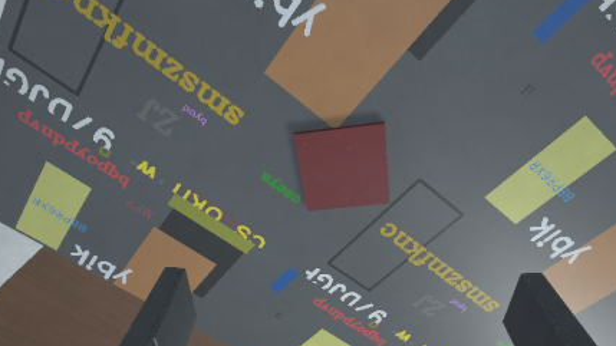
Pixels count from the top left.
[request] What distance is there between point (40, 142) and the tile at (343, 165)?
[reply] ~16.6 centimeters
[request] From where this photo was taken, how far away is point (567, 119)?
[reply] ~19.2 centimeters
[request] What depth would a depth sensor at the camera report for the tile at (343, 165)?
[reply] ~20.7 centimeters
[request] How far away from the viewer does point (530, 101) sit?
[reply] ~18.9 centimeters
[request] What's the spatial distance between point (567, 119) and point (332, 150)?
[reply] ~11.5 centimeters
[request] What distance separates point (40, 142) from the camera?
[reply] ~21.7 centimeters
[request] What's the depth to point (237, 94)?
[reply] ~19.8 centimeters
[request] Camera-to-point (315, 170) range?
[reply] ~20.9 centimeters
